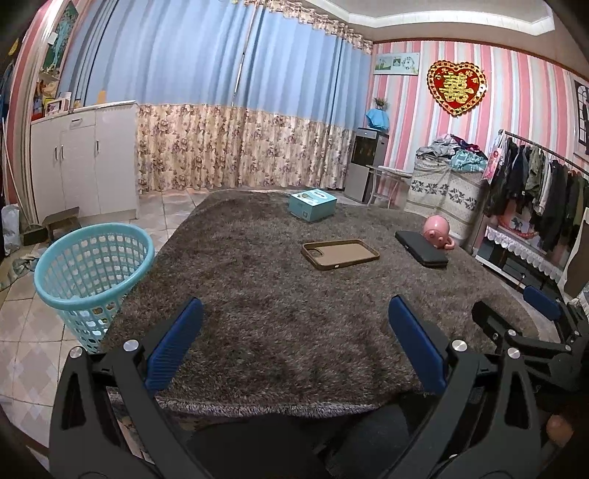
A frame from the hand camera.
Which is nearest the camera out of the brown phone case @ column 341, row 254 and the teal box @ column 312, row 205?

the brown phone case

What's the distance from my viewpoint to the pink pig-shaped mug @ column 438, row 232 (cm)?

51 centimetres

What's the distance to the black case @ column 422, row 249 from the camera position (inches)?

19 inches

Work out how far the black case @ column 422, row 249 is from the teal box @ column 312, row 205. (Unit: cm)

29 centimetres

